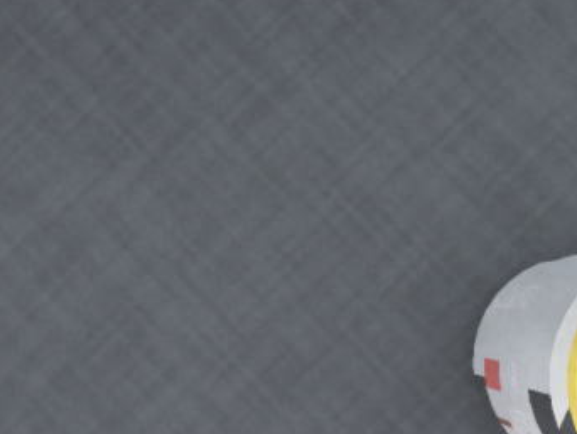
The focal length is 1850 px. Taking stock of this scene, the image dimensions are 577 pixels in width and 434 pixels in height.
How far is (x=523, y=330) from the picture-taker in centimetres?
47.5

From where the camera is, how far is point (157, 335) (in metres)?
0.556

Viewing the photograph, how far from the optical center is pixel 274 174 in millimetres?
559

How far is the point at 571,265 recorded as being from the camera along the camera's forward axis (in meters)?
0.484

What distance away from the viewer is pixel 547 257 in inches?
22.11

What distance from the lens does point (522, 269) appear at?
561 millimetres
